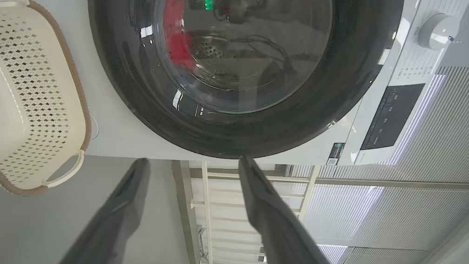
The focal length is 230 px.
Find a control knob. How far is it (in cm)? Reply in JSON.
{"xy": [437, 31], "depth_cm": 34.8}
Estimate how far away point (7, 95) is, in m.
0.465
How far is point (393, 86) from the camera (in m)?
0.423
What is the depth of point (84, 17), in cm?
41.5
